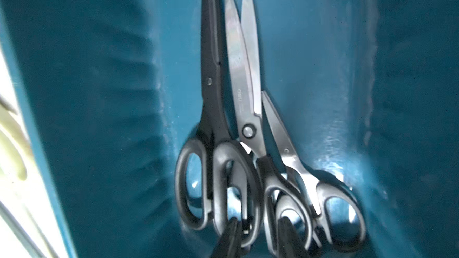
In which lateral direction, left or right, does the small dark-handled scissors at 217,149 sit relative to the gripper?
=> left
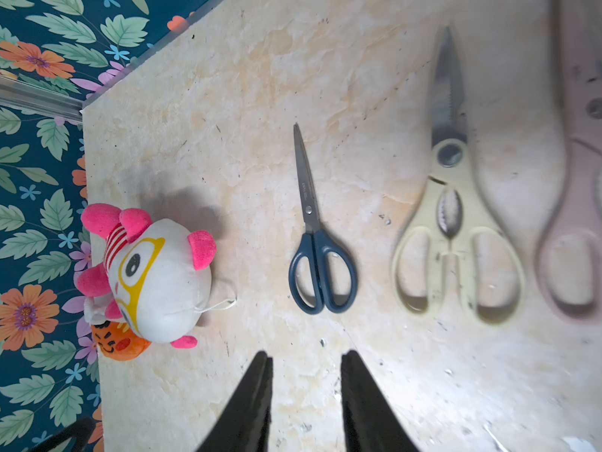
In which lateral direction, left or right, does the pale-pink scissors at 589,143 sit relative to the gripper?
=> right
